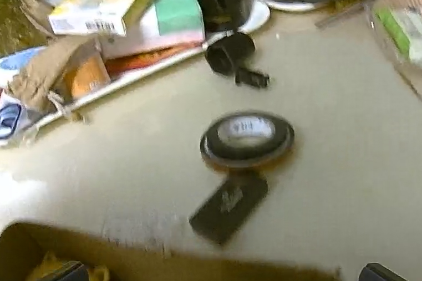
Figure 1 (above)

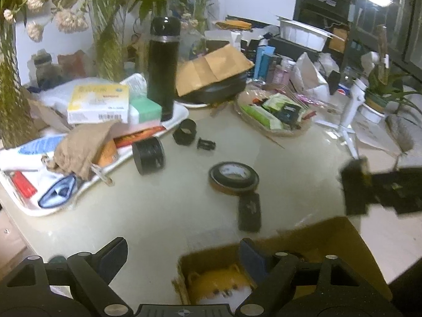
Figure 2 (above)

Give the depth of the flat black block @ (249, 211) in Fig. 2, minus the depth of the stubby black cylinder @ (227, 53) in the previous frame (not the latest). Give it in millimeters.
-127 mm

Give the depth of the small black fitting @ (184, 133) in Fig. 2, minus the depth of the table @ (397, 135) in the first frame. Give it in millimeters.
66 mm

